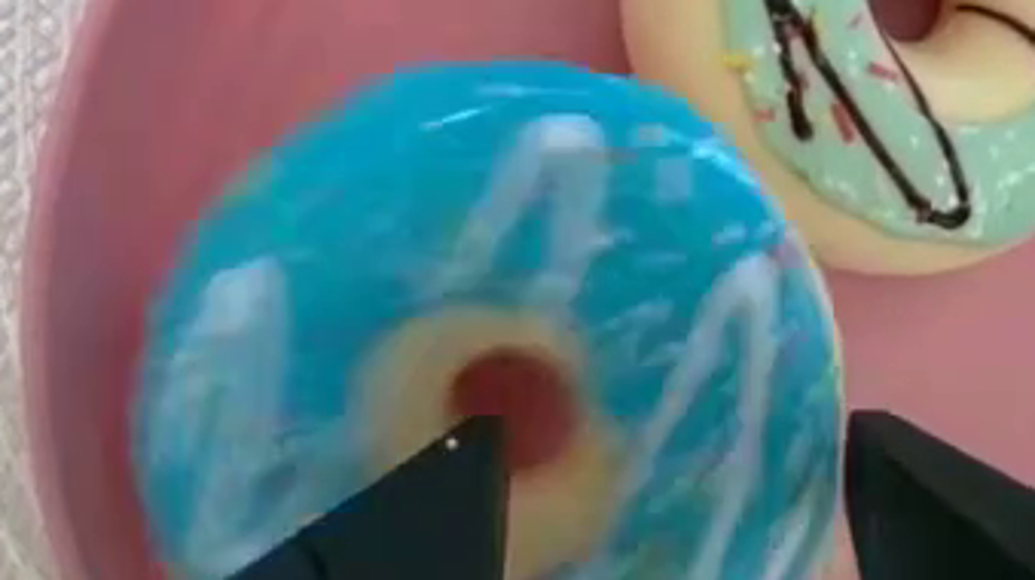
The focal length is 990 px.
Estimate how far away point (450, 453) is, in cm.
9.3
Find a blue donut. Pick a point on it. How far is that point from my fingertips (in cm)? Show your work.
Where the fingertips would meet: pixel (688, 463), depth: about 11.0 cm
Blue donut: pixel (517, 215), depth: about 10.0 cm
Ahead = object depth - fingertip depth = 10.0 - 11.0 = -1.0 cm
Right of the fingertips: about -1.8 cm
Down from the fingertips: about -2.7 cm
Distance = sqrt(ahead^2 + right^2 + down^2) = sqrt((-1.0)^2 + (-1.8)^2 + (-2.7)^2) = 3.4 cm
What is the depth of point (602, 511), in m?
0.11
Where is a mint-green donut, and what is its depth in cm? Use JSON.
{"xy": [944, 178], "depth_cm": 12.7}
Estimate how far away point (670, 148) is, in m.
0.10
